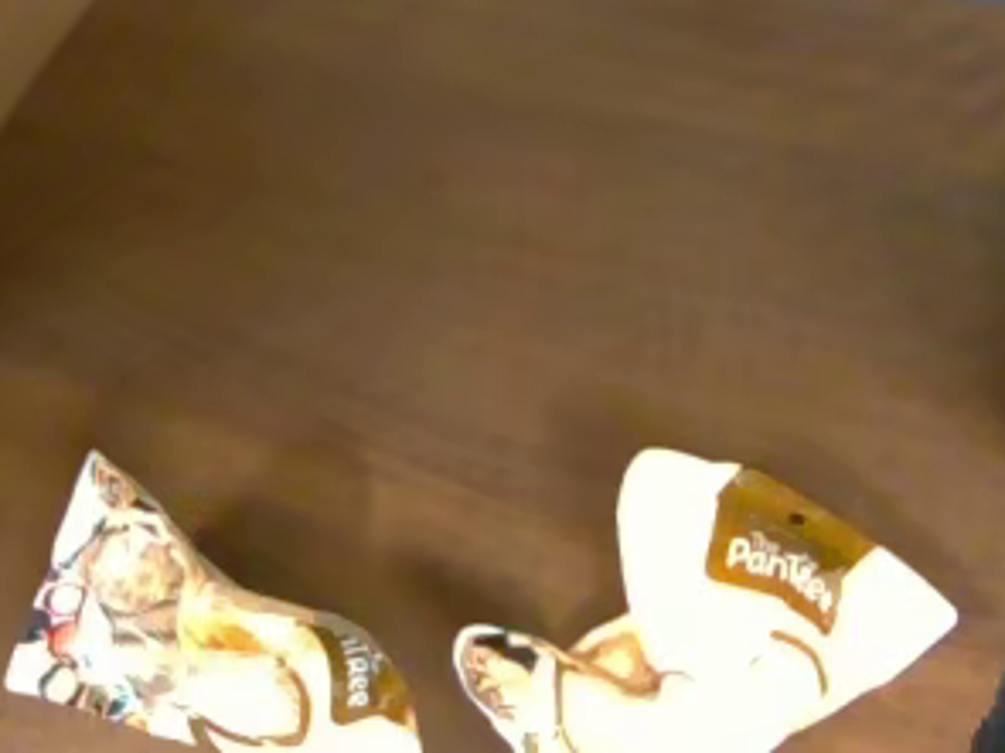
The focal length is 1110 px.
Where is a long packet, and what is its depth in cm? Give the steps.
Position in the image: (212, 666)
Edges: (49, 570), (414, 712)
Apparent size = √((414 − 49)² + (712 − 570)²) = 392 px
True size ≈ 18.1 cm
Distance = focal length × true size ÷ apparent size = 1110 × 18.1 ÷ 392 = 51.3 cm
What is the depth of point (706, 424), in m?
0.565
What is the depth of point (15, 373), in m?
0.644
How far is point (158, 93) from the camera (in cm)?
75.0
